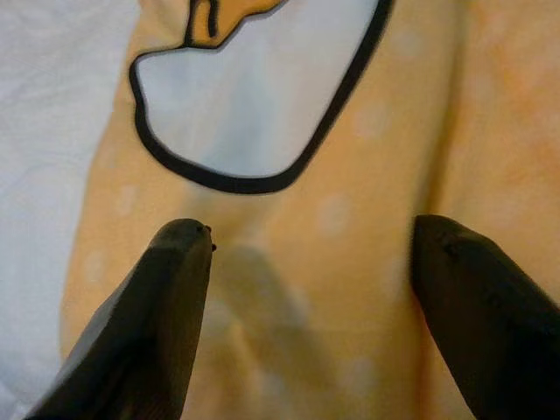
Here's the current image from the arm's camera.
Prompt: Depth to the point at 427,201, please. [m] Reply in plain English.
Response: The estimated depth of the point at 427,201 from the camera is 0.097 metres.

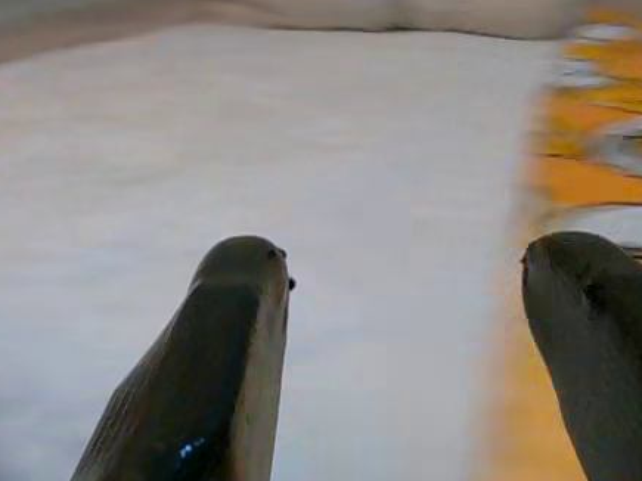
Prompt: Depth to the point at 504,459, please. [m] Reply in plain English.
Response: The estimated depth of the point at 504,459 from the camera is 0.258 metres.

